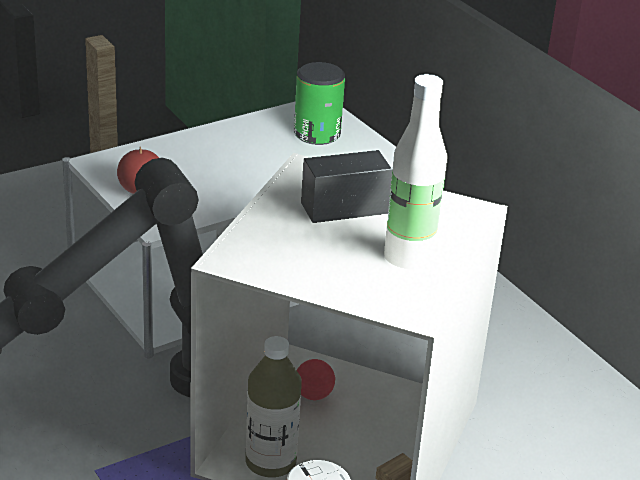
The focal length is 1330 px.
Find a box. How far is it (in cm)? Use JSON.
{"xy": [346, 186], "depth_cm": 161.1}
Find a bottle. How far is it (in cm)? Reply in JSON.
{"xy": [273, 412], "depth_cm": 164.7}
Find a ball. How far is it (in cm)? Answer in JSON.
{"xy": [316, 379], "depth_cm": 180.5}
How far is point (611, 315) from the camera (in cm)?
192.6
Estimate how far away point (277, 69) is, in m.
3.371
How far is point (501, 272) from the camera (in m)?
2.137
